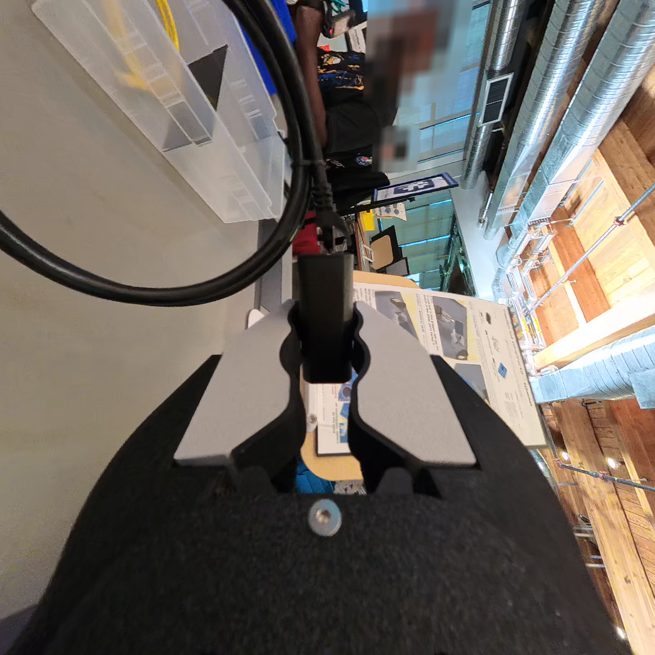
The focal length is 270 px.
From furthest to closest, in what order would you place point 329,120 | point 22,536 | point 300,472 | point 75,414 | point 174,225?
point 300,472, point 329,120, point 174,225, point 75,414, point 22,536

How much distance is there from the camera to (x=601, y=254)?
343.5 cm

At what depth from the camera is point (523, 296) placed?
4.77 meters

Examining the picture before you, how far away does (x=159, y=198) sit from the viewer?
339 millimetres

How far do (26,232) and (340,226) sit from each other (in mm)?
255

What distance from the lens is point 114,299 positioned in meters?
0.10

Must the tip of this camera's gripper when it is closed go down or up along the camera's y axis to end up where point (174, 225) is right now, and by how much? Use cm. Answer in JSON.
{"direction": "up", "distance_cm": 12.2}

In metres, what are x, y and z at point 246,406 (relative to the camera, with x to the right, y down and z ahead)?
(-0.022, 0.021, 0.074)

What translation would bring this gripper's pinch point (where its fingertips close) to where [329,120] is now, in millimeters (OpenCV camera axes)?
(6, -785, 916)

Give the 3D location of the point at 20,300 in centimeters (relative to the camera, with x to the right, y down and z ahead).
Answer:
(-22.3, -1.9, 20.0)

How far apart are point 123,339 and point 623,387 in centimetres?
329.9

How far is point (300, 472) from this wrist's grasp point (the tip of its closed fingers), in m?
1.91

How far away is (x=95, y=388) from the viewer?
24.0 centimetres

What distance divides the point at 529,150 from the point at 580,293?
1.95 meters

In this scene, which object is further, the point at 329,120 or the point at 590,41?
the point at 590,41

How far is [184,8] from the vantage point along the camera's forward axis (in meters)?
0.36

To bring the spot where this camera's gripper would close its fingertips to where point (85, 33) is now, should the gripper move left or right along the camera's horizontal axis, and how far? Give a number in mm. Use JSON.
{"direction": "left", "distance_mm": 210}

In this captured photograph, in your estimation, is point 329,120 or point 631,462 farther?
point 631,462

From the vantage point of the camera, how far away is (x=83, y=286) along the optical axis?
94 mm

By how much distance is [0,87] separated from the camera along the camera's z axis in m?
0.21

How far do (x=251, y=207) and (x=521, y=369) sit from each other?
583mm

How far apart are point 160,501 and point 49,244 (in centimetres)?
27.4

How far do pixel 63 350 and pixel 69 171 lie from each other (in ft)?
0.52

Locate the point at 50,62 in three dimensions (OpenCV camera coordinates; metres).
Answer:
(-0.243, -0.232, 0.241)

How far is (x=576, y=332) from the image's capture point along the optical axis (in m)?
3.23

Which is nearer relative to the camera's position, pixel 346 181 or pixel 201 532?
pixel 201 532

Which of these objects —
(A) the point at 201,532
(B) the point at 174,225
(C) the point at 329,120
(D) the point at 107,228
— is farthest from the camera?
(C) the point at 329,120
